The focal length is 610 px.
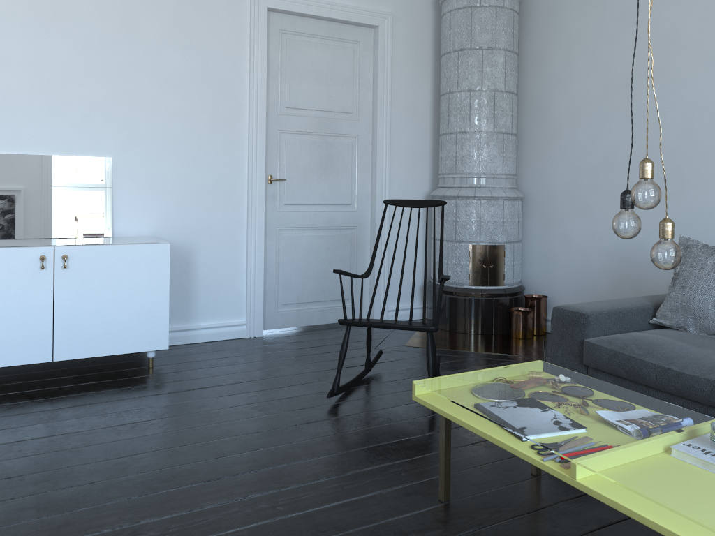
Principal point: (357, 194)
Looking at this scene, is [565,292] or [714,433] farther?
[565,292]

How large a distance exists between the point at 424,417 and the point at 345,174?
90.7 inches

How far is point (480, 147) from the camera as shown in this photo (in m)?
4.62

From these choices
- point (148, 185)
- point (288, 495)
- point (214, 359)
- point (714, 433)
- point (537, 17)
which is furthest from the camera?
point (537, 17)

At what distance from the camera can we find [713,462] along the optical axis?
9.06 meters

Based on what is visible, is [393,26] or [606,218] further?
[393,26]

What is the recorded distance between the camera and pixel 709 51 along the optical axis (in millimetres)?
3605

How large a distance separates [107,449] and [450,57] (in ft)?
11.6

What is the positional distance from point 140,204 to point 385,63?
7.06 feet

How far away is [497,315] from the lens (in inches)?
180

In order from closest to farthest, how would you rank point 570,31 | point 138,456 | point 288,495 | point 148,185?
point 288,495 < point 138,456 < point 148,185 < point 570,31

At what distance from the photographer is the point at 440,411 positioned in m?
1.97

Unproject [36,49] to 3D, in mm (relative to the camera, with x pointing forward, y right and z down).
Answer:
(3706, -1934, -873)

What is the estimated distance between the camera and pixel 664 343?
2.76 metres

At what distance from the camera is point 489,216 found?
4.57 meters

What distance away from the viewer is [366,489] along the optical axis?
2.16 meters

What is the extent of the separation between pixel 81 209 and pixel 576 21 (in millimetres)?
3627

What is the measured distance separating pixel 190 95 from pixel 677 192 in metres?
3.18

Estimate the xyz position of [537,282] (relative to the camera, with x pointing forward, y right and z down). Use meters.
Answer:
(4.78, 1.40, 0.68)

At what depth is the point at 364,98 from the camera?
486 centimetres

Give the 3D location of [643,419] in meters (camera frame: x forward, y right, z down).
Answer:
(9.56, 4.45, 3.50)

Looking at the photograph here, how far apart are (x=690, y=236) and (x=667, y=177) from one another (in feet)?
1.27
